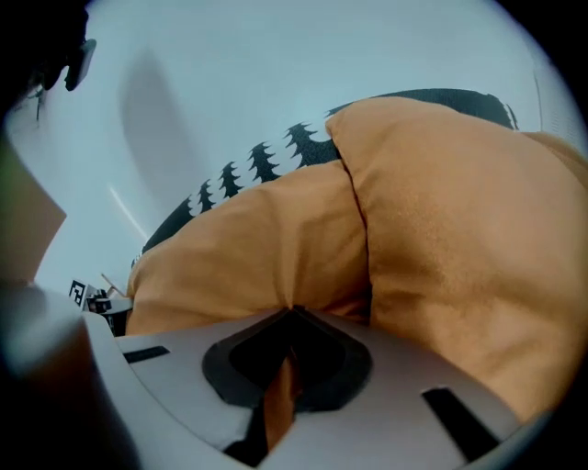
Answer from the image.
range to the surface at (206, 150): 784 mm.
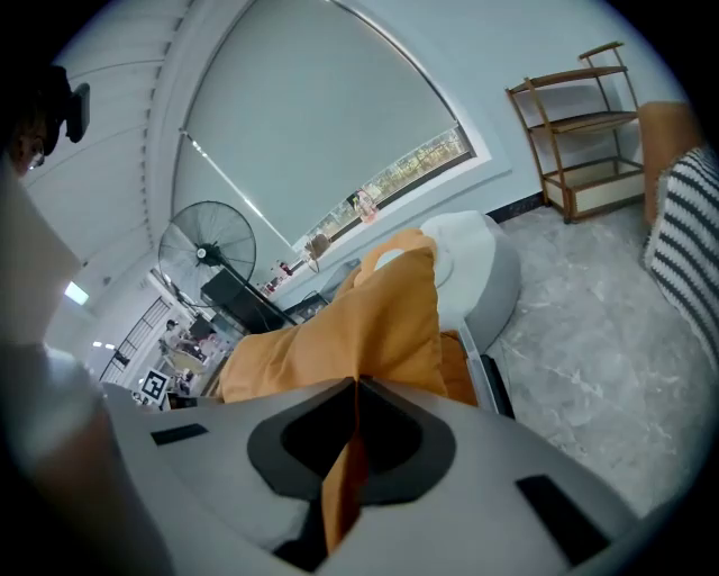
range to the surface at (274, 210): 1425 mm.
